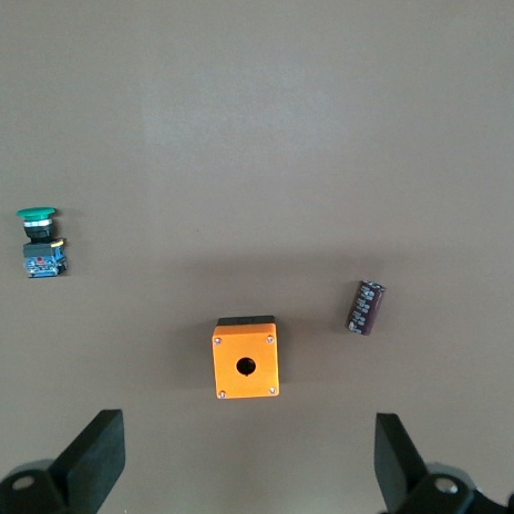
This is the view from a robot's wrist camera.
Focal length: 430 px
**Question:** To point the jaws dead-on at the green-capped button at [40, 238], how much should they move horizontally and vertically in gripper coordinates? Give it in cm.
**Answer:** left by 26.0 cm and up by 5.5 cm

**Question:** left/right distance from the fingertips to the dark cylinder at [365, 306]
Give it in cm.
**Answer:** right by 11.5 cm

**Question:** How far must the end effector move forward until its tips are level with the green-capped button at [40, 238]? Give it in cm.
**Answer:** around 33.1 cm

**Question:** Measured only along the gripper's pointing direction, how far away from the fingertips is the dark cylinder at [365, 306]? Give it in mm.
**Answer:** around 356 mm

